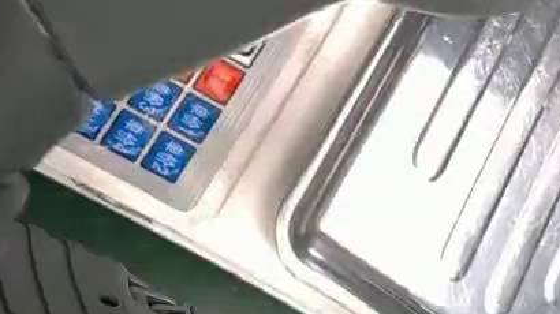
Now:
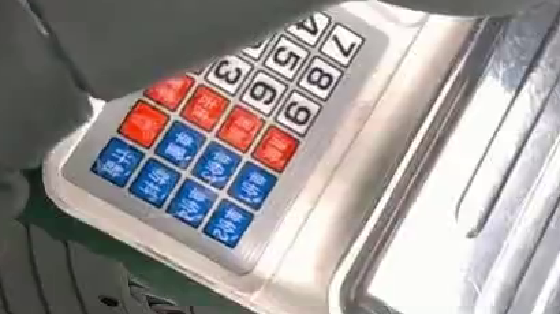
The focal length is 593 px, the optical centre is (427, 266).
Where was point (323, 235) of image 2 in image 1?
[269, 166]
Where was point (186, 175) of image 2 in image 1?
[122, 106]
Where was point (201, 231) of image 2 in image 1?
[139, 164]
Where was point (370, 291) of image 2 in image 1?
[322, 228]
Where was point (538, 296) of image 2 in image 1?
[503, 249]
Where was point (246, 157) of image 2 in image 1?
[187, 88]
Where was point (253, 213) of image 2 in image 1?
[195, 146]
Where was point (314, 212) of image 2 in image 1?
[261, 144]
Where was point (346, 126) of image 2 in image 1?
[294, 57]
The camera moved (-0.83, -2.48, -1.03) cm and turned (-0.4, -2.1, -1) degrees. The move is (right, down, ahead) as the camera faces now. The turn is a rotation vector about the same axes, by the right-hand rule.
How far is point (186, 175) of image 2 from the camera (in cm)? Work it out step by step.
Same point in image 1: (122, 106)
Lens distortion: small
With the camera's turn undone = (122, 106) rotated by (0.4, 2.1, 1) degrees = (151, 99)
Parallax in y = 99 - 175 = -76 px
Pixels from centre = 99 - 266 = -167 px
Depth = (focal length * move down - pixels from centre * move ahead) / parallax = (593 * (-2.48) - (-167) * (-1.03)) / (-76) = (-1470.64 - 172.01) / (-76) = -1642.65 / (-76) = 21.6 cm
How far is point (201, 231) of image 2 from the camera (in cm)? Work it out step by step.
Same point in image 1: (139, 164)
Lens distortion: small
With the camera's turn undone = (139, 164) rotated by (0.4, 2.1, 1) degrees = (167, 157)
Parallax in y = 157 - 231 = -74 px
Pixels from centre = 157 - 266 = -109 px
Depth = (focal length * move down - pixels from centre * move ahead) / parallax = (593 * (-2.48) - (-109) * (-1.03)) / (-74) = (-1470.64 - 112.27) / (-74) = -1582.91 / (-74) = 21.4 cm
